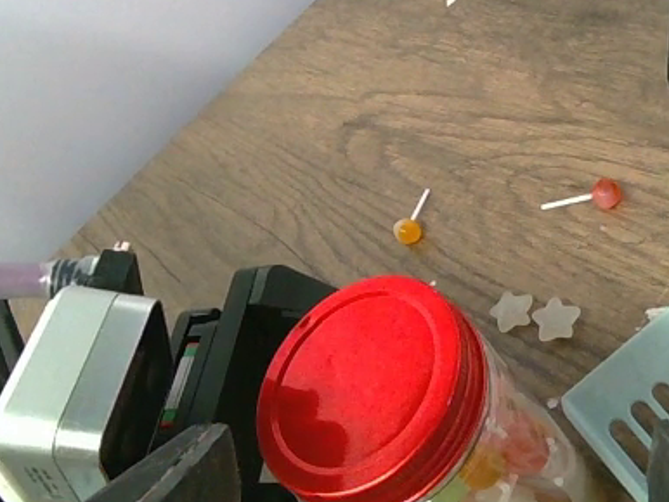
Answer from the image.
Does the red lid have a width above 25 millimetres?
1) No 2) Yes
2) Yes
the move from the jar at (x=396, y=423) to the red lid at (x=373, y=395) in camera left/right, up/down, forward/back?
6 millimetres to the left, 4 millimetres up, 9 millimetres forward.
